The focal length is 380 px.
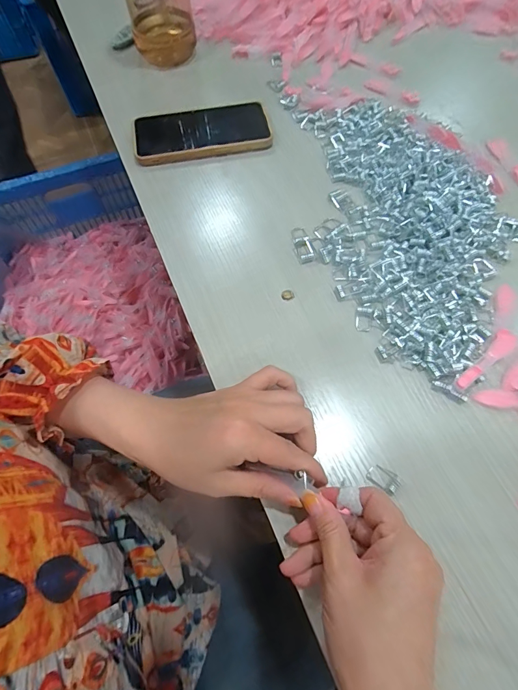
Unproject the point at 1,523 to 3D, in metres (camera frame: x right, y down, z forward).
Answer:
(-0.139, 0.097, 0.205)

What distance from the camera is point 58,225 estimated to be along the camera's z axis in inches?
39.42

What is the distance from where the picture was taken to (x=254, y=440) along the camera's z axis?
24.4 centimetres

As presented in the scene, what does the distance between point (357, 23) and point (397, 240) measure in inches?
15.05

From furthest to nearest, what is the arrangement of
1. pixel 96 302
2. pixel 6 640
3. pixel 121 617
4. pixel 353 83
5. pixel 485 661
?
1. pixel 96 302
2. pixel 353 83
3. pixel 121 617
4. pixel 485 661
5. pixel 6 640

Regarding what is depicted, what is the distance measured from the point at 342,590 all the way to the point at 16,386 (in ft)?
0.86

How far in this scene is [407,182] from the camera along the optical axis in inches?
15.52

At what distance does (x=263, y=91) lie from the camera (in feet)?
1.56

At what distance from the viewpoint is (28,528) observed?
21.7 centimetres

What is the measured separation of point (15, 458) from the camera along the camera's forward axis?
254 millimetres

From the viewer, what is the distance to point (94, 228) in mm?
1034

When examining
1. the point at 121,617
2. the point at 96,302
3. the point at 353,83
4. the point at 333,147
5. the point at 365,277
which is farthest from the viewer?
the point at 96,302

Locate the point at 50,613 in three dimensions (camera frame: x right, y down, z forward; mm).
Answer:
(-111, 143, 201)

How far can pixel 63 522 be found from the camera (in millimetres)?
242

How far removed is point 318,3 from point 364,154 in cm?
28.6

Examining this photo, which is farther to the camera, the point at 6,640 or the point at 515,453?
the point at 515,453

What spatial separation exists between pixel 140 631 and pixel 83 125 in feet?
5.73

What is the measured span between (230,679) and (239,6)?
83.5 cm

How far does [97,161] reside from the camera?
0.91 metres

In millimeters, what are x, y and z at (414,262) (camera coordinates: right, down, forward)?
(148, -78, 360)

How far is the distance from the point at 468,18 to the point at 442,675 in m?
0.76

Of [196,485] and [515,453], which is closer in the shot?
[196,485]

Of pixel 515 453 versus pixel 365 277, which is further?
pixel 365 277
